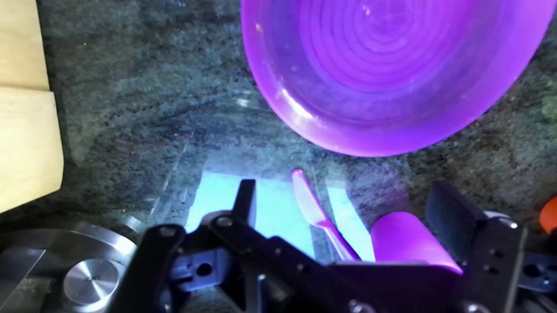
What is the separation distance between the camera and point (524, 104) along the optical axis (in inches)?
11.55

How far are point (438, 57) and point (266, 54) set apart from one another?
0.390 ft

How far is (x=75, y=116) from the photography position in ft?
0.927

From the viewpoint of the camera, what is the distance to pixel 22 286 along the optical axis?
0.300 meters

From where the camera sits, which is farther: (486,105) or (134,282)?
(486,105)

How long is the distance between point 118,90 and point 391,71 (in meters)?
0.221

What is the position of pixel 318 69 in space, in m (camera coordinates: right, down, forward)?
(0.026, -0.061, 0.221)

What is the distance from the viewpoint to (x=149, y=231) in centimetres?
10.8

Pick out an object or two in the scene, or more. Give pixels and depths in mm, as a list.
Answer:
- knife block (25, 130): 237 mm
- purple knife (311, 204): 343 mm

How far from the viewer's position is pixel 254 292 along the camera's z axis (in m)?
0.097

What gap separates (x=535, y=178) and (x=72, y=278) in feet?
1.519

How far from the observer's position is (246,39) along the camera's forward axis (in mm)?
191

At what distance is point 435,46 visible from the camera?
0.708 ft

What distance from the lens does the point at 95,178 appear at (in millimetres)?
316

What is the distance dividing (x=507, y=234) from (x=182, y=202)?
290mm

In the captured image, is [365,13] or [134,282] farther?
[365,13]

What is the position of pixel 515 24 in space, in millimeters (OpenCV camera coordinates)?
(149, -85, 203)

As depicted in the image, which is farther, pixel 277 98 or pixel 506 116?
pixel 506 116
